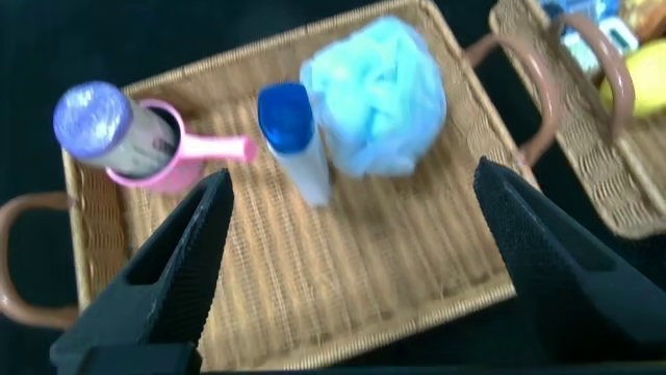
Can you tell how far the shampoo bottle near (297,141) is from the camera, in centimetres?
about 20.3 cm
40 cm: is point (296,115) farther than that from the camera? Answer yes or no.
no
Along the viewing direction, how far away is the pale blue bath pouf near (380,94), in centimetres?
about 26.9 cm
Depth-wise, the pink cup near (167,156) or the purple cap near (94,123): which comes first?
the purple cap
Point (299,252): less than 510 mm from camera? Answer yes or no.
yes
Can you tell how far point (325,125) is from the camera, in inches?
about 10.9 in
